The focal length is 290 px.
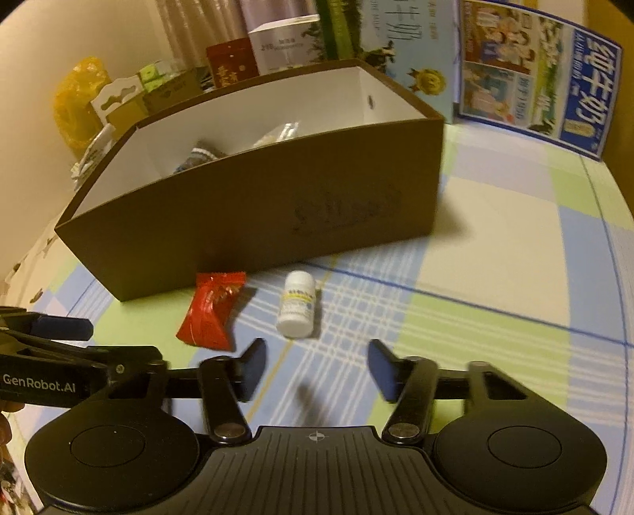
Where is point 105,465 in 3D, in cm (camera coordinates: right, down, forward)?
(-4.1, 3.7, 3.7)

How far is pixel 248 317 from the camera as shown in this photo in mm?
244

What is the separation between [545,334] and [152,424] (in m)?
0.257

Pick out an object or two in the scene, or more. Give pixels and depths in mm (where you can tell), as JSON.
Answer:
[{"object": "bottle", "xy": [297, 305], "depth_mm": 214}, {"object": "packet", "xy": [212, 309], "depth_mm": 221}, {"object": "blue printed milk carton", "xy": [554, 79]}]

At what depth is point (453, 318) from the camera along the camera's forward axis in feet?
0.693

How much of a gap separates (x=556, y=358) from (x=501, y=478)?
0.202 meters

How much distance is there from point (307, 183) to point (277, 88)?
0.796 feet

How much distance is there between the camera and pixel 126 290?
0.265 meters

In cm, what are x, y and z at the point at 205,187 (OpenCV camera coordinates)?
(-7.9, -6.1, 19.4)

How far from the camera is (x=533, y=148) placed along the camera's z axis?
33.9 cm

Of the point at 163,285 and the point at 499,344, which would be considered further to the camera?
the point at 163,285

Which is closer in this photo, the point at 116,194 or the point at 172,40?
the point at 116,194

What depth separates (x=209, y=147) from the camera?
0.392m

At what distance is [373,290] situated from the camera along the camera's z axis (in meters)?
0.241

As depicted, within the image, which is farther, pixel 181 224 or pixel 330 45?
pixel 330 45

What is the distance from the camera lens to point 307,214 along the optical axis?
22.8 centimetres

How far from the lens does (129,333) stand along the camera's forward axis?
0.250m

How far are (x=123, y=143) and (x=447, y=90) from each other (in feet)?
1.575
